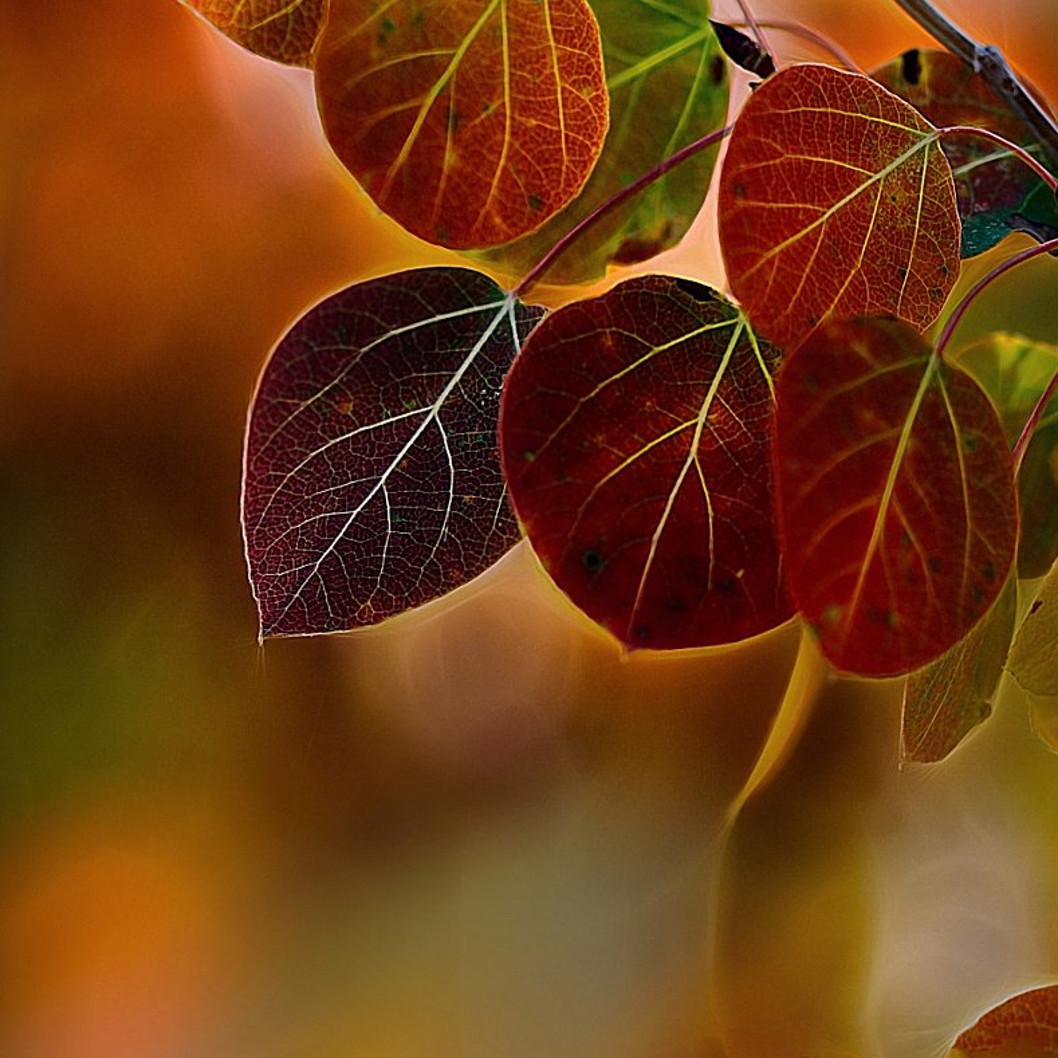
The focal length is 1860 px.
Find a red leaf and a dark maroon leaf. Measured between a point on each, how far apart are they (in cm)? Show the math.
Red leaf: pixel (649, 463), depth ≈ 23.3 cm
Dark maroon leaf: pixel (381, 451), depth ≈ 24.6 cm
Offset in the image plane ≈ 3.3 cm
Depth offset = 24.6 − 23.3 = 1.3 cm
Distance = √(offset in the image plane² + depth offset²) = √(3.3² + 1.3²) = 3.5 cm
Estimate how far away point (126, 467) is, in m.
0.30
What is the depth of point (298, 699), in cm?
30.6
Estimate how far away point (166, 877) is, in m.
0.30
